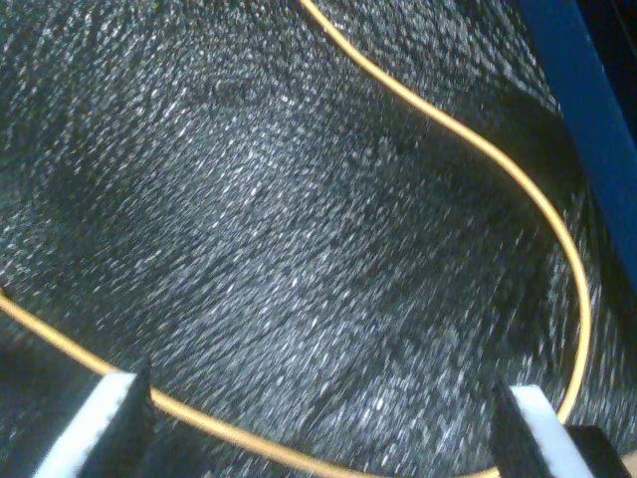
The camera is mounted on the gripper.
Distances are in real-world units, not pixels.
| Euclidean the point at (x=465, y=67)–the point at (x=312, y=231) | 19.1 centimetres |
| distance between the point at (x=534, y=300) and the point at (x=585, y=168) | 12.1 centimetres |
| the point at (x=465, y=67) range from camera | 49.9 centimetres |
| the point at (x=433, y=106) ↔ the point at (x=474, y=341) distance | 18.8 centimetres |
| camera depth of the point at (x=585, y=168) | 48.1 centimetres |
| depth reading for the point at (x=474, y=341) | 42.7 centimetres |
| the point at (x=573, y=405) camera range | 42.0 centimetres |
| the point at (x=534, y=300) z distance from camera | 43.8 centimetres |
